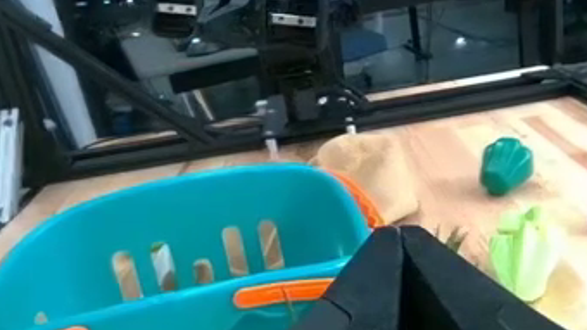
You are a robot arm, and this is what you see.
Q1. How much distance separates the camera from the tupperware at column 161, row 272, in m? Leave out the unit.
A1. 0.420

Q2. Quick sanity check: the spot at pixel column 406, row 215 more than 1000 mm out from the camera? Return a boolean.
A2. False

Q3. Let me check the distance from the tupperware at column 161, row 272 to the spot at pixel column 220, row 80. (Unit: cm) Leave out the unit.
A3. 79.3

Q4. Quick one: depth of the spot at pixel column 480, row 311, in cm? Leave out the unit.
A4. 6.8

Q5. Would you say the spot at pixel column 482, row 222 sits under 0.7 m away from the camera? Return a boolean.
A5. True

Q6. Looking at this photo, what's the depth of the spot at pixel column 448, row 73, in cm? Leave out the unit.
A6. 364.1

